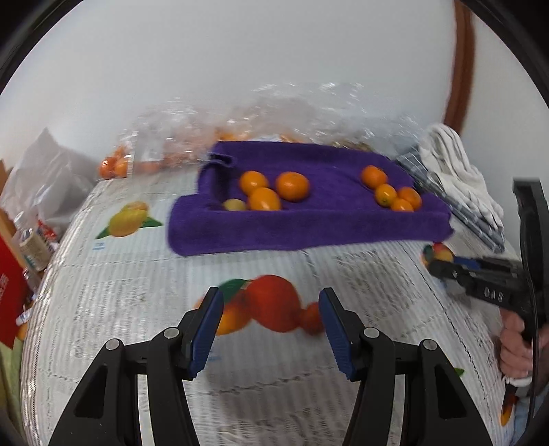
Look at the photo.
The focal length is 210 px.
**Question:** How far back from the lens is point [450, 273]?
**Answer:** About 15.7cm

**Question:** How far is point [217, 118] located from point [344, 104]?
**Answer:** About 26.1cm

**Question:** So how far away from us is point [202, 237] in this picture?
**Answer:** About 17.7cm

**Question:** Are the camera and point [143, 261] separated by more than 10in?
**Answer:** Nope

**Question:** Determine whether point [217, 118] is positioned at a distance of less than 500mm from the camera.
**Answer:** Yep

